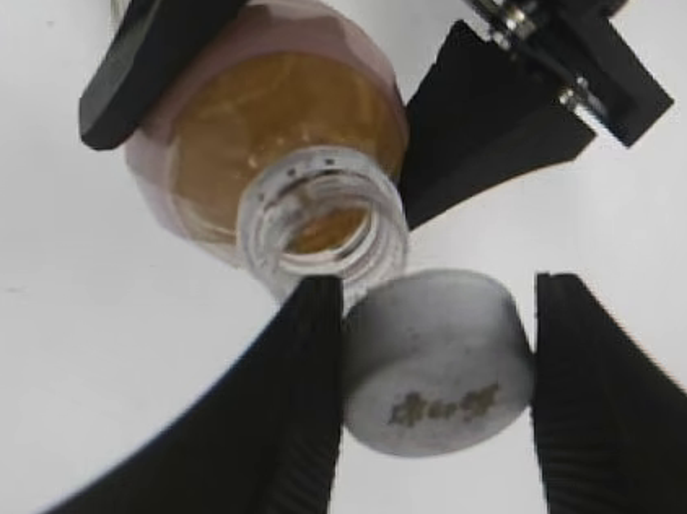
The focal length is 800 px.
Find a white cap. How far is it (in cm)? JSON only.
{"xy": [438, 366], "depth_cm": 10.5}
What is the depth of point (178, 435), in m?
0.079
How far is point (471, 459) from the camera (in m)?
0.448
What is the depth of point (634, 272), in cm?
44.5
